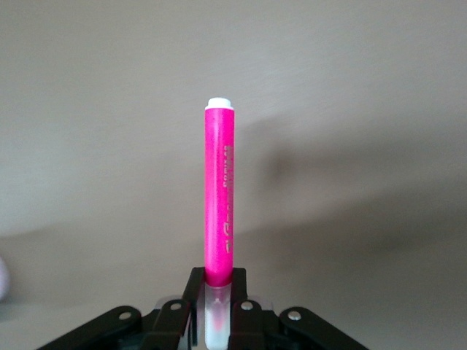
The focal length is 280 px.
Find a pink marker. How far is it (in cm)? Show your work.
Location: (220, 114)
Edges: (219, 98), (219, 286)
Span in pixels = 286 - 98 = 188 px
Real span ≈ 9.4 cm
Distance from the camera = focal length · real span / span in pixels = 280 · 9.4 / 188 = 14.0 cm
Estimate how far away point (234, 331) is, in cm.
9.5
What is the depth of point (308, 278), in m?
0.242
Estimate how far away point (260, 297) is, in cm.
17.9
